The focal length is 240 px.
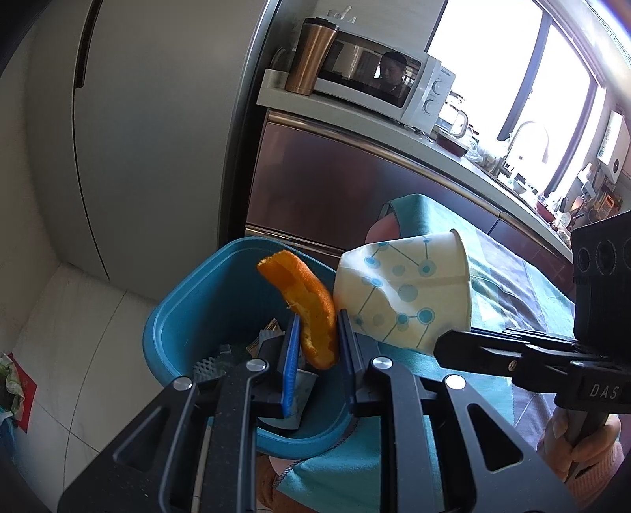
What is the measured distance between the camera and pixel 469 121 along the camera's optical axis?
3.068 feet

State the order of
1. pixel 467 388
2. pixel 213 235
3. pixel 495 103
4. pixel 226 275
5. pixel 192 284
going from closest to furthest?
pixel 467 388 < pixel 192 284 < pixel 226 275 < pixel 213 235 < pixel 495 103

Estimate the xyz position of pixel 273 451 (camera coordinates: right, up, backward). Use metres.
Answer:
(-0.029, -0.131, -0.121)

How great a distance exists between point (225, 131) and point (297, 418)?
0.489 meters

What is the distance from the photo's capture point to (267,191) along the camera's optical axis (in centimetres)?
59.4

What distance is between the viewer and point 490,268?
31.5 cm

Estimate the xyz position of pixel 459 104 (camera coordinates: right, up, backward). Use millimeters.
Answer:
(593, 629, -739)

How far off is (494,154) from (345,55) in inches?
33.54

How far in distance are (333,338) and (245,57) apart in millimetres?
453

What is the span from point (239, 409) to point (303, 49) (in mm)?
615

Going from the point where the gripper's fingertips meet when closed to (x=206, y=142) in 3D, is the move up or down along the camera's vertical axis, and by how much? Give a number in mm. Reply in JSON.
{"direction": "up", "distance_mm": 261}

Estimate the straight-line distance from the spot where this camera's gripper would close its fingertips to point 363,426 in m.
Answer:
0.106

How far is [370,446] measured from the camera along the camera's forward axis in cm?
12.3

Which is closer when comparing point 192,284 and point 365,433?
point 365,433

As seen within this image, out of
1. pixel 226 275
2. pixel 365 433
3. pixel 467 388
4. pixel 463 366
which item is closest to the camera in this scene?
pixel 467 388

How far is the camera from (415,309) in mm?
135

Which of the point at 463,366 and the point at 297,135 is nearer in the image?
the point at 463,366

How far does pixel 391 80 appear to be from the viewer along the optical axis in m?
0.536

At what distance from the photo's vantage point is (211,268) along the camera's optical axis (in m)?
0.233

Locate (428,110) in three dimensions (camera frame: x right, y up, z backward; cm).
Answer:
(34.2, 44.8, -59.7)

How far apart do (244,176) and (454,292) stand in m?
0.576

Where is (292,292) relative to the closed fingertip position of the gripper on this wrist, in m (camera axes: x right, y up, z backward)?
(-0.013, 0.015, 0.000)

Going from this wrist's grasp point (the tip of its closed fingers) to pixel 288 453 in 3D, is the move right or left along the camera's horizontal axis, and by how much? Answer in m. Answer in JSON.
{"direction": "left", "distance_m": 0.020}

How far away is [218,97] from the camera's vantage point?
35.4 cm

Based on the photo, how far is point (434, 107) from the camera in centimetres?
59.0

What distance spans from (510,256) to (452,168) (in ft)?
0.864

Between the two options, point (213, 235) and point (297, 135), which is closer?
point (297, 135)
